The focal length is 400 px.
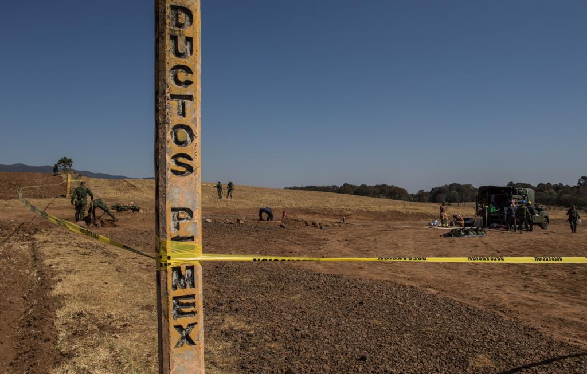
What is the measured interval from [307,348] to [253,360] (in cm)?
75

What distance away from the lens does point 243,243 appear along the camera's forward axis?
1487 cm

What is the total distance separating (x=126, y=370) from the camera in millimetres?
4285

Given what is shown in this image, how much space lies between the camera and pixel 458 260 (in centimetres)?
482

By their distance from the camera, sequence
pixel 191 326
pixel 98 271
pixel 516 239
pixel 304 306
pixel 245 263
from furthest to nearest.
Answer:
1. pixel 516 239
2. pixel 245 263
3. pixel 98 271
4. pixel 304 306
5. pixel 191 326

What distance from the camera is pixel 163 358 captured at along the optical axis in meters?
2.40

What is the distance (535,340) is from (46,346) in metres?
6.43

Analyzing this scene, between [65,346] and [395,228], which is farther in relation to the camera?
[395,228]

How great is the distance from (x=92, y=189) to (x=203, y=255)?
37.6m

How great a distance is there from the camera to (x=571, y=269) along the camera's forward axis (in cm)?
1130

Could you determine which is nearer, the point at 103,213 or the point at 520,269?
the point at 520,269

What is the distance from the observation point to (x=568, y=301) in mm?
8211

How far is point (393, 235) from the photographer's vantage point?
62.0ft

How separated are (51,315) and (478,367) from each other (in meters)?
5.62

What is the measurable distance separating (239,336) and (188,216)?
3.60 metres

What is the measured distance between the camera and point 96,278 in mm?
7633

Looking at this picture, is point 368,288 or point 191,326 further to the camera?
point 368,288

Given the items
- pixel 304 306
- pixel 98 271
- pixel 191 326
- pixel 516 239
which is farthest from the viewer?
pixel 516 239

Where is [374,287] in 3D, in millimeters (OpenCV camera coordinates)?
(1730, 2139, 8445)

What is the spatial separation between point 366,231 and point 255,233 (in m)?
6.61

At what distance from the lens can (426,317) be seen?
21.3 ft

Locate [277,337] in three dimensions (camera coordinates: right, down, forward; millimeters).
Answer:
(-217, 2065, 5445)

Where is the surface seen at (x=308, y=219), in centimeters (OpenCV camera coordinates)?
(105, 227, 2747)
